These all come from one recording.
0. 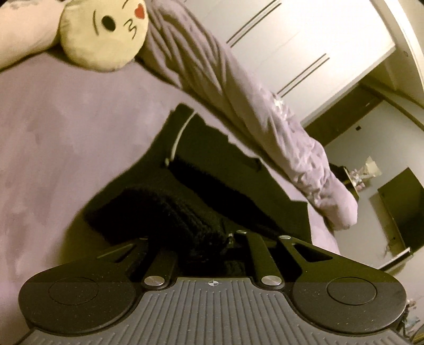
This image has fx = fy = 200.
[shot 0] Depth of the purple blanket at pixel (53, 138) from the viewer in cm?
22.0

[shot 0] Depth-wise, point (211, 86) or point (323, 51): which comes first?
point (211, 86)

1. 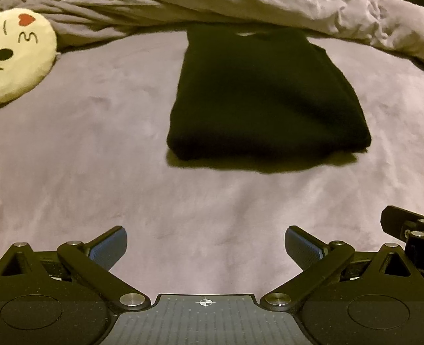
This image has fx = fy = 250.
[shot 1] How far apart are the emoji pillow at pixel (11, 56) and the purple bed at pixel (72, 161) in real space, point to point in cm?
39.9

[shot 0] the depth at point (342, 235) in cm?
202.5

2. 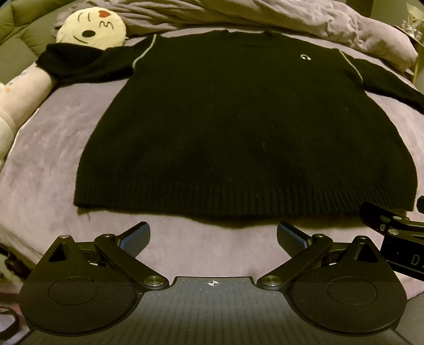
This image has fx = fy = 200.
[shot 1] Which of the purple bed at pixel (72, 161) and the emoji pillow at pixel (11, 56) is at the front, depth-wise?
purple bed

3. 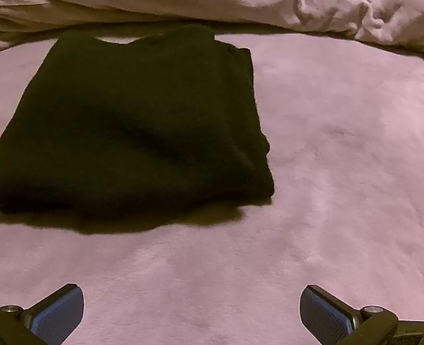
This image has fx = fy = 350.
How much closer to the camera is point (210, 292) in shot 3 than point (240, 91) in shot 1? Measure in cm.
3.9

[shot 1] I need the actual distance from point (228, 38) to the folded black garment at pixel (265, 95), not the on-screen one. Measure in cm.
13.7

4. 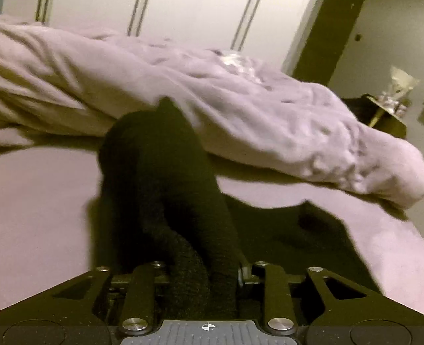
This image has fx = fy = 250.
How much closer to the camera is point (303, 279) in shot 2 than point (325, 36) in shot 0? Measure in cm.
144.0

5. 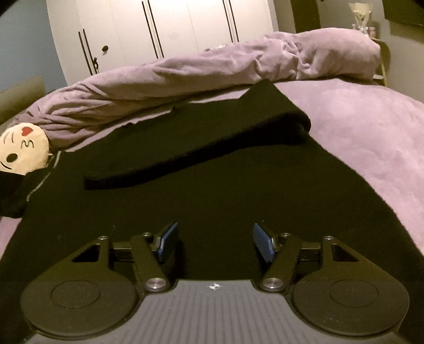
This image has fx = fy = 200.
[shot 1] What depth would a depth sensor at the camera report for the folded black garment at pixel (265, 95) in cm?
29.4

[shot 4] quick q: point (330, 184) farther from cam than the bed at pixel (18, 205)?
yep

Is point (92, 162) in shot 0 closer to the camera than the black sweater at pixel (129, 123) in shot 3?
yep

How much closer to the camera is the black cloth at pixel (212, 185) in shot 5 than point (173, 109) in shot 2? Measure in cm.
7.9

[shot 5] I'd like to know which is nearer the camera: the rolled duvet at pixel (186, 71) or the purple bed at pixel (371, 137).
purple bed

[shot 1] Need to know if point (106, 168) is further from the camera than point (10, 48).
nope

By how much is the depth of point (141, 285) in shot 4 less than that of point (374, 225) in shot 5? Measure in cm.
4.1

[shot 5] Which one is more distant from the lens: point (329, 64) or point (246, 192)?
point (329, 64)

